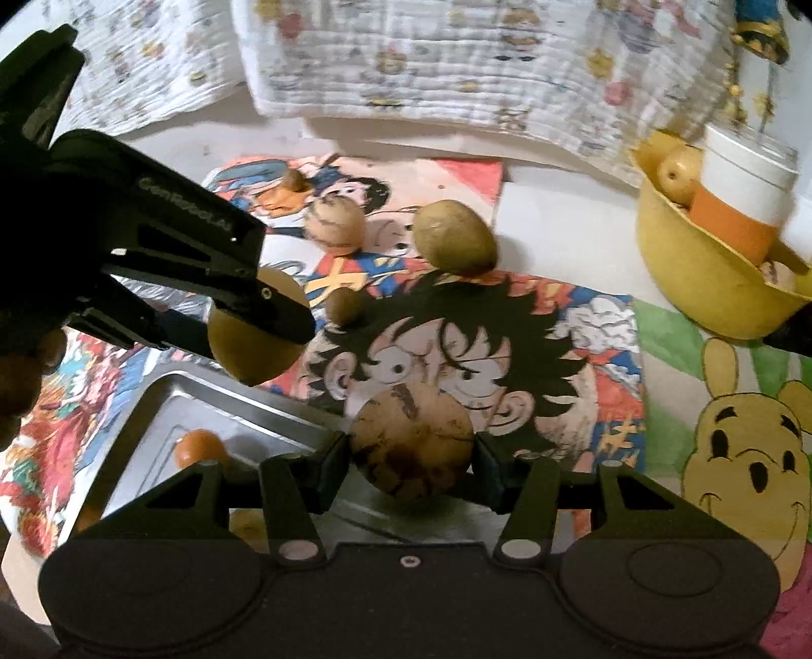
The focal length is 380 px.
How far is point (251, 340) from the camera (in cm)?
16.5
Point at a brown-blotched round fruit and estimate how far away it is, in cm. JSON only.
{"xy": [411, 446], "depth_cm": 12.4}
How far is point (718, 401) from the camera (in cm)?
21.3
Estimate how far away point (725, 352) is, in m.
0.236
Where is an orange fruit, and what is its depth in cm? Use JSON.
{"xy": [199, 446], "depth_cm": 19.1}
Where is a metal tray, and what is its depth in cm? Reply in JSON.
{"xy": [223, 401], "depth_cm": 23.2}
